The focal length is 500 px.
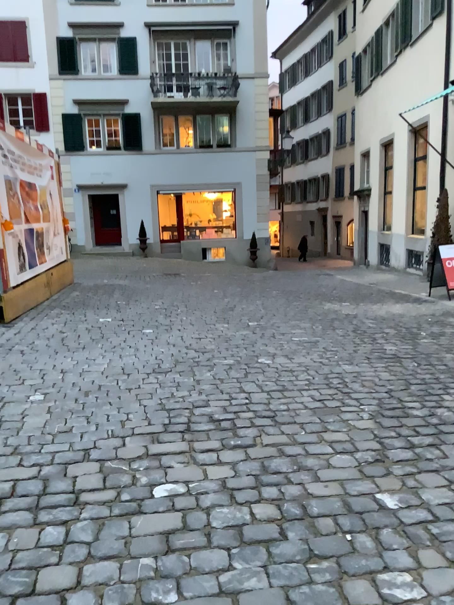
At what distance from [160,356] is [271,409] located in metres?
1.51

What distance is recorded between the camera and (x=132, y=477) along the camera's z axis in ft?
8.09

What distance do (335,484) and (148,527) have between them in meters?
0.91

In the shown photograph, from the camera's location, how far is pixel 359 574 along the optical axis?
5.94 feet

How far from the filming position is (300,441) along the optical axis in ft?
9.40

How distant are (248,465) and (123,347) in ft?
8.51

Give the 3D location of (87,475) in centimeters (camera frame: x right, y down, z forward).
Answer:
(-69, 89, 248)

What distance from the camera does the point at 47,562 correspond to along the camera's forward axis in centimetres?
186

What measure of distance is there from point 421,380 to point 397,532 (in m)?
2.11

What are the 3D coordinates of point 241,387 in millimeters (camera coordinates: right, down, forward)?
(115, 695, 3793)

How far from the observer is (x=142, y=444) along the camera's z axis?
9.28ft

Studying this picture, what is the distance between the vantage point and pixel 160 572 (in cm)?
183

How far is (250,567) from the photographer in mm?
1850

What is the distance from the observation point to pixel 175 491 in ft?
7.66

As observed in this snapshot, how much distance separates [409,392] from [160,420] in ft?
6.04

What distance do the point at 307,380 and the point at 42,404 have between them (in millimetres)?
1983

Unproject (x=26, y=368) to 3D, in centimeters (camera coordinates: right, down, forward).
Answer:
(-170, 62, 427)

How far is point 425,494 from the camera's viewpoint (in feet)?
7.62
